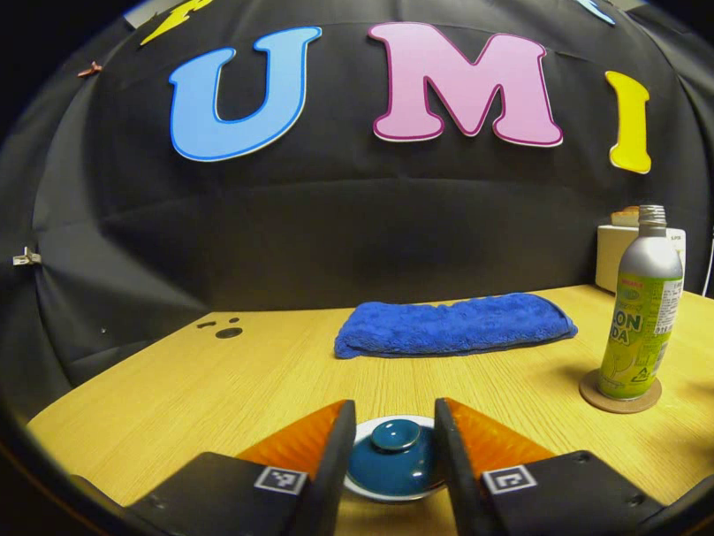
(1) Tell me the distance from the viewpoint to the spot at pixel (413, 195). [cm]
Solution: The depth is 45.8 centimetres.
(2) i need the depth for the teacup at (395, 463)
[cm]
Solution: About 9.6 centimetres from the camera.
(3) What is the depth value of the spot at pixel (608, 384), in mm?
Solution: The depth is 144 millimetres.
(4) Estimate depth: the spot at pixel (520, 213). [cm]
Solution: 44.9 centimetres or so.
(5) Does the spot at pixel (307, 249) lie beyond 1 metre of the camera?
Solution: No.
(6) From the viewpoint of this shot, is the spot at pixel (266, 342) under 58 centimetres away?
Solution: Yes.
